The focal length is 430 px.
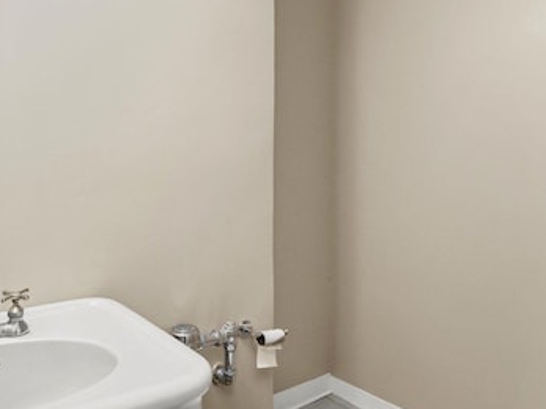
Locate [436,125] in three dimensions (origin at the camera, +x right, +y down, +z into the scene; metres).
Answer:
(0.68, -0.35, 1.97)

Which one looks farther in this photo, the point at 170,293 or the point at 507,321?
the point at 507,321

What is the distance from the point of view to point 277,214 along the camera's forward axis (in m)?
2.08

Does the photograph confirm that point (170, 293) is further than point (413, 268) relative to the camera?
No

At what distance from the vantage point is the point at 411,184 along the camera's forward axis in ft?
6.79

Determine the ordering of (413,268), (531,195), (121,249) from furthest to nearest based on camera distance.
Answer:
(413,268) → (531,195) → (121,249)

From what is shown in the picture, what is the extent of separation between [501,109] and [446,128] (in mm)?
211

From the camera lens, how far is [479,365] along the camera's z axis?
1.92 meters

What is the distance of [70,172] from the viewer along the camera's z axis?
1.11 meters

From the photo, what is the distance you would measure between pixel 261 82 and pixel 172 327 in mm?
930

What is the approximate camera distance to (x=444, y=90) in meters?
1.93

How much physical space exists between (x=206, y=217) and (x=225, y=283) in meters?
0.26

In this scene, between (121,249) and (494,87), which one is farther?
(494,87)

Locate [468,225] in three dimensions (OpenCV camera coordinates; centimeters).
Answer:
(76, 7, 192)

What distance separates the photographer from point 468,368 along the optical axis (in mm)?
1951

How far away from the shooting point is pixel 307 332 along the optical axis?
228 cm

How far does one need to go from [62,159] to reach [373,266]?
160 centimetres

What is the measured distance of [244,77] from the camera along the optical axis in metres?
1.54

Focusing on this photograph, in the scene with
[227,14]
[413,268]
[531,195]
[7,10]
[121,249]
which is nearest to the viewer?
[7,10]

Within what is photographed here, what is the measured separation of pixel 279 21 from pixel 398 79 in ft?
2.02

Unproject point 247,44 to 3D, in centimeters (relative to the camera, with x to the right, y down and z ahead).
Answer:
(-10, -59, 154)

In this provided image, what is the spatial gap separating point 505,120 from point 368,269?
35.0 inches

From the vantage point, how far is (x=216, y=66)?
144 centimetres
